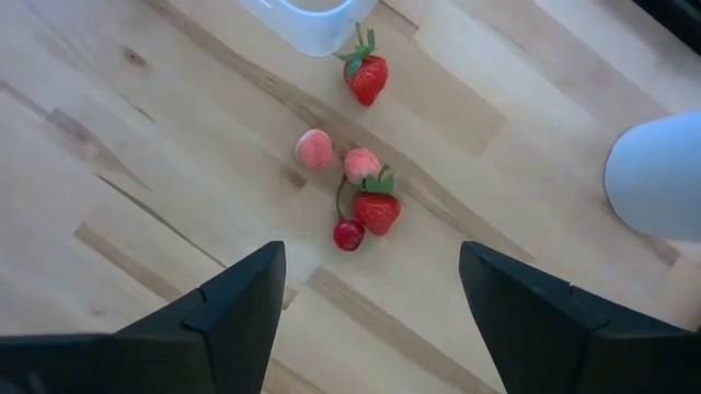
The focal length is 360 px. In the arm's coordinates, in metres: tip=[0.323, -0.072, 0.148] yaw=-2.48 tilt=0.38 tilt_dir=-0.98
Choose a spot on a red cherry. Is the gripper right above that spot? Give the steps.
Red cherry: at (348, 231)
Spot straight below the gripper: (361, 227)
Offset right in the picture ≈ -0.010 m
Offset up in the picture ≈ -0.003 m
Picture right, in the arm's axes = (cos(yaw), sin(yaw)) = (cos(-2.48), sin(-2.48)) = (-0.789, -0.614)
Picture up, in the arm's axes = (-sin(yaw), cos(yaw)) = (0.614, -0.789)
Move = offset right * picture right + offset up * picture up = -0.010 * (-0.789, -0.614) + (-0.003) * (0.614, -0.789) = (0.006, 0.009) m
Goal = tip + move = (0.323, -0.072) + (0.006, 0.009) = (0.329, -0.063) m
Length of the move = sqrt(0.006^2 + 0.009^2) = 0.011 m
Lined up (within 0.02 m)? 0.011 < 0.02, so yes
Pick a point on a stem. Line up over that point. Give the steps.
Stem: at (344, 180)
Spot straight below the gripper: (361, 227)
Offset right in the picture ≈ -0.012 m
Offset up in the picture ≈ 0.035 m
Picture right, in the arm's axes = (cos(yaw), sin(yaw)) = (cos(-2.48), sin(-2.48)) = (-0.789, -0.614)
Picture up, in the arm's axes = (-sin(yaw), cos(yaw)) = (0.614, -0.789)
Move = offset right * picture right + offset up * picture up = -0.012 * (-0.789, -0.614) + 0.035 * (0.614, -0.789) = (0.031, -0.020) m
Goal = tip + move = (0.323, -0.072) + (0.031, -0.020) = (0.354, -0.092) m
Length of the move = sqrt(0.031^2 + (-0.020)^2) = 0.037 m
Already lined up (within 0.02 m)? 0.037 >= 0.02, so no
